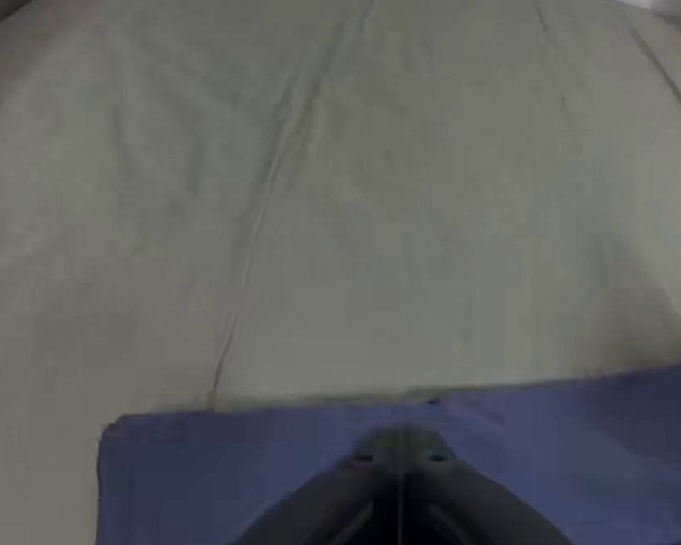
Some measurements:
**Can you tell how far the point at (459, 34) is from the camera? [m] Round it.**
0.57

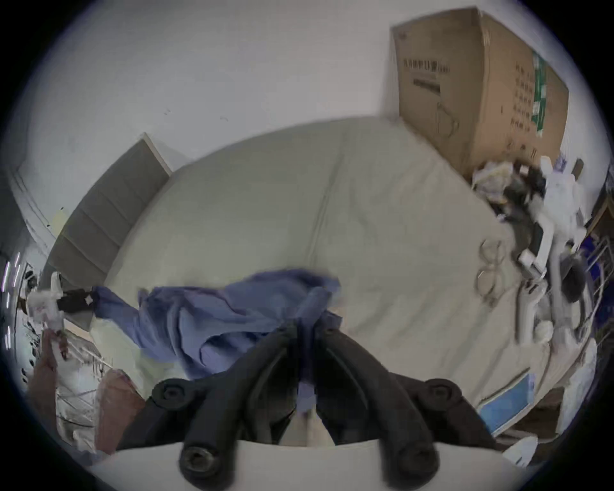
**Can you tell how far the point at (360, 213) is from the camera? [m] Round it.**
0.36

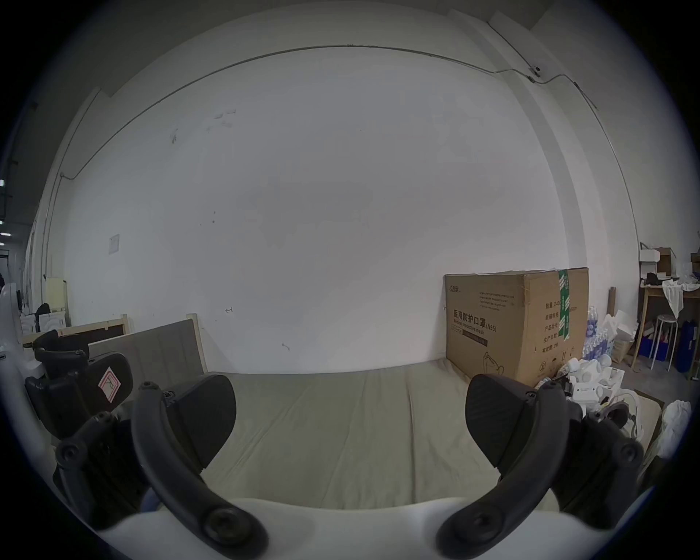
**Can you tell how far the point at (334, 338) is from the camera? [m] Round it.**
1.08

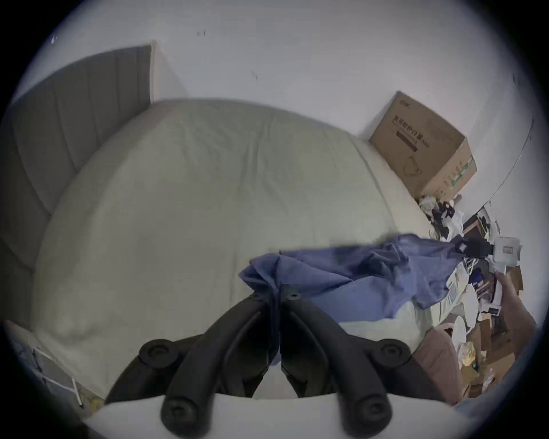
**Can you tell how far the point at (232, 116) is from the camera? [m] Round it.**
0.58

